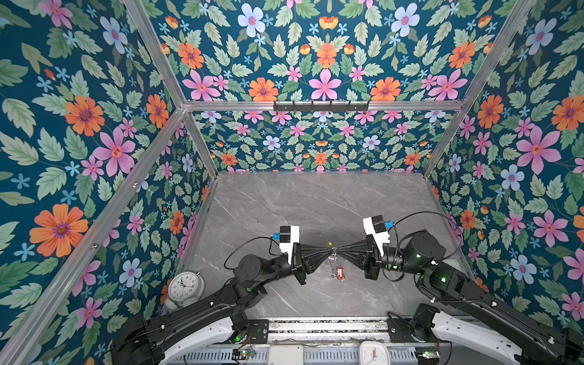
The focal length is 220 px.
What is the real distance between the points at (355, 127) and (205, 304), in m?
0.91
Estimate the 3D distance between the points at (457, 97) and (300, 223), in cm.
86.5
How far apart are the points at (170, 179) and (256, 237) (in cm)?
65.1
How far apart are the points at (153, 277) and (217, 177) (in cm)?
59.2
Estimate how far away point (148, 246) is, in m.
0.79
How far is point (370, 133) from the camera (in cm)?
108.5
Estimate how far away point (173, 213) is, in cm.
92.9
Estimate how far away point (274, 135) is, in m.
1.09
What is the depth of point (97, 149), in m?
0.59
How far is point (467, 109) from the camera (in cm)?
94.9
